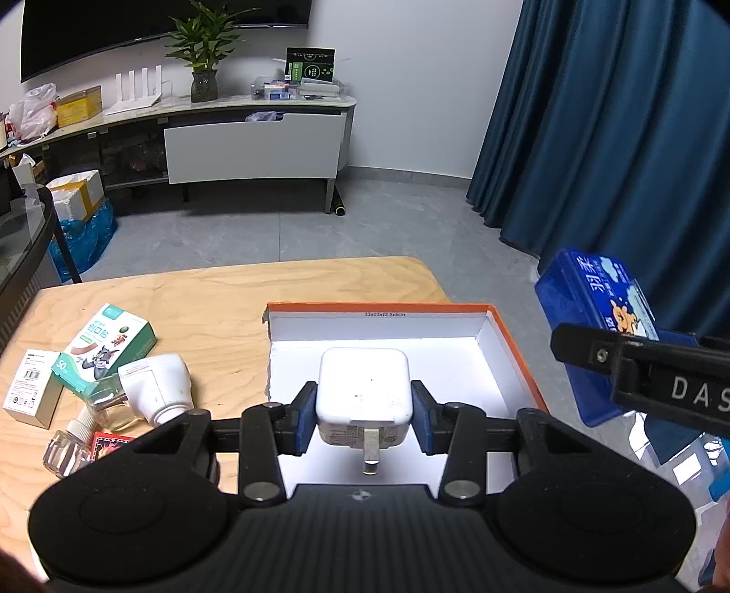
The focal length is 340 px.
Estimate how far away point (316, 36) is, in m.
1.043
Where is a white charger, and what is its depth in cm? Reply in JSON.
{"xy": [363, 390], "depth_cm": 13.3}
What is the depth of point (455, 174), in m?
1.659
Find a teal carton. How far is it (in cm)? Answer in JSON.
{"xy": [115, 338], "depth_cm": 25.6}
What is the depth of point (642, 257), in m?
0.770
